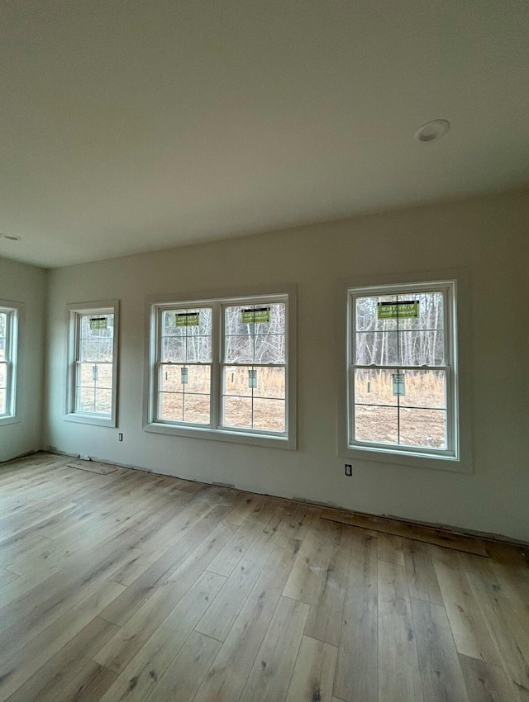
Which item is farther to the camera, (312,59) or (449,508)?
(449,508)

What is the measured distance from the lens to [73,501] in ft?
9.13

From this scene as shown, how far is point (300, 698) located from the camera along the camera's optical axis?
3.83 feet

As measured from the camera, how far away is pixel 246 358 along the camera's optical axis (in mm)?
3188

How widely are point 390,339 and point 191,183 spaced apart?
219 cm

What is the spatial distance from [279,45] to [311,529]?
308 centimetres

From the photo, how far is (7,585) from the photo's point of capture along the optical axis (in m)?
1.74

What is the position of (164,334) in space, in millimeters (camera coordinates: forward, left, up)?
(3650, 1303, 222)

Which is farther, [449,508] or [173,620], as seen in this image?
[449,508]

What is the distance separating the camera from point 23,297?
4086 millimetres

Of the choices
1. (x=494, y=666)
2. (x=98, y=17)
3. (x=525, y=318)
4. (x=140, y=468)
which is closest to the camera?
(x=98, y=17)

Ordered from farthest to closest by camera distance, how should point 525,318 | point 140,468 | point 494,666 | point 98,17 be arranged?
point 140,468 → point 525,318 → point 494,666 → point 98,17

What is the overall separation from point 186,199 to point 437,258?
2255mm

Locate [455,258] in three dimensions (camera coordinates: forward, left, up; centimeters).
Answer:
(242, -166, 80)

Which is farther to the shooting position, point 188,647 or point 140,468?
point 140,468

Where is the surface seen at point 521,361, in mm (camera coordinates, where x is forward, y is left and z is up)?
(2236, -2057, -83)

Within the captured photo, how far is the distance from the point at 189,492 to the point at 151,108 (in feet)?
10.5

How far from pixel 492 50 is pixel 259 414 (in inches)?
116

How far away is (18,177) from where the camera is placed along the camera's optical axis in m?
2.08

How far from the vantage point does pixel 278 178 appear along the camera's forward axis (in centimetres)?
211

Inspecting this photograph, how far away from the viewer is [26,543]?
214 centimetres

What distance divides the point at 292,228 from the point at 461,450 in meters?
2.59

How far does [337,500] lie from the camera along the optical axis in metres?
2.70
